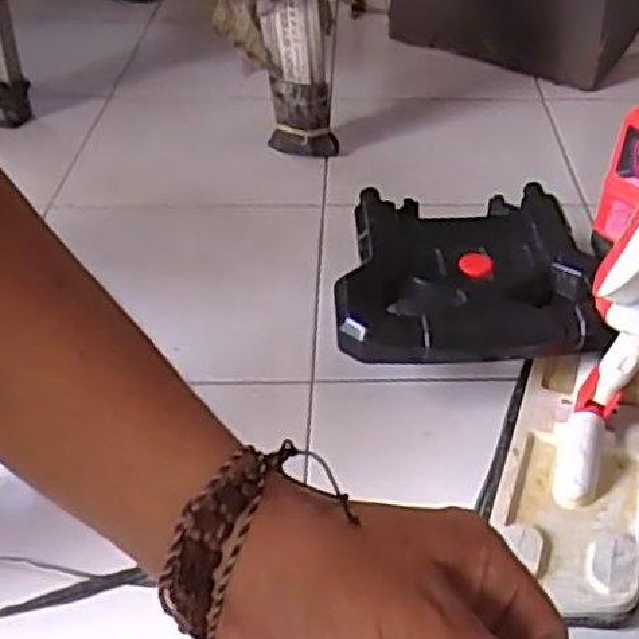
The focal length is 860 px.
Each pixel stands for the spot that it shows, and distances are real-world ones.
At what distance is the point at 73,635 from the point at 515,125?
84.1 centimetres

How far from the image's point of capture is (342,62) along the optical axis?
1.359 meters

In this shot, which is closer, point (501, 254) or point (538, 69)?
point (501, 254)

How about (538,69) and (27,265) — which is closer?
(27,265)

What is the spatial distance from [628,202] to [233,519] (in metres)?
0.525

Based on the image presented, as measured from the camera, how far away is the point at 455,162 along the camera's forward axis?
112.3 centimetres

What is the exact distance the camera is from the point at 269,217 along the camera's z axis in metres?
0.986

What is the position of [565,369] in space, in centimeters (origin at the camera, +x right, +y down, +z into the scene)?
(21.0, 4.2, 71.2)

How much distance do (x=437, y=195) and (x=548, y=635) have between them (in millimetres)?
921

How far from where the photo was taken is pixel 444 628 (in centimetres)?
23.2

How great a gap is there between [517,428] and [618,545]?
0.130 m

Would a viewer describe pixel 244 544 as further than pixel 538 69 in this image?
No

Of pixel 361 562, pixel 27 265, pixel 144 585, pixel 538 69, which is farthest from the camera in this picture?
pixel 538 69

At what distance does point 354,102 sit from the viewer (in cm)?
125.6

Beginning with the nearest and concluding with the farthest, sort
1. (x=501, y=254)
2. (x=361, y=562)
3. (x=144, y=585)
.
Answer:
(x=361, y=562), (x=144, y=585), (x=501, y=254)

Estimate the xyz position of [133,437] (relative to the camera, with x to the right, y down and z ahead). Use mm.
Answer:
(-54, 35, 263)

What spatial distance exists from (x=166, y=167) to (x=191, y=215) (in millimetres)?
133

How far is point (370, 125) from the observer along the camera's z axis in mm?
1163

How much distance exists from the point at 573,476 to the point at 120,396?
0.437 meters

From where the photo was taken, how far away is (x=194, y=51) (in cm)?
140.8

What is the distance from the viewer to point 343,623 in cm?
23.3

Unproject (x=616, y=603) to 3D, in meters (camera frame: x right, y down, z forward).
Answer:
(0.195, 0.186, 0.537)

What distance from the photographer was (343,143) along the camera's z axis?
1.098 meters
